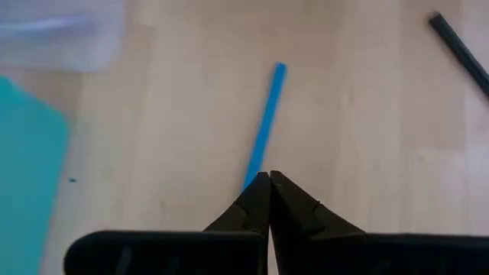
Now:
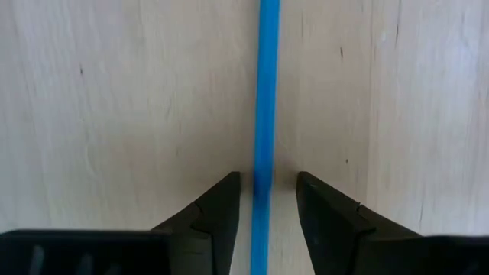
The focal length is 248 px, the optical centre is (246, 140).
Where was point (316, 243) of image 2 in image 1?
on the gripper
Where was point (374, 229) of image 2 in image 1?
on the gripper
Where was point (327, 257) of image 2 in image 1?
on the gripper
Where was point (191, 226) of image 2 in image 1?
on the gripper
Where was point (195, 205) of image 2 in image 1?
on the gripper
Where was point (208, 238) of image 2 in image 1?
on the gripper
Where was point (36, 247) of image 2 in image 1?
on the gripper
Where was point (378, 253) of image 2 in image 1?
on the gripper
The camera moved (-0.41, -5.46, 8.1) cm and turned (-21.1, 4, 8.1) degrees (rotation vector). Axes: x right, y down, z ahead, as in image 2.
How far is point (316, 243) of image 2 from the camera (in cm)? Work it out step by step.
In image 1: it moves with the camera, so can't triangulate
Estimated depth: about 8.3 cm
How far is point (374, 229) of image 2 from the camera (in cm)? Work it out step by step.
In image 1: it moves with the camera, so can't triangulate
Estimated depth: about 5.9 cm
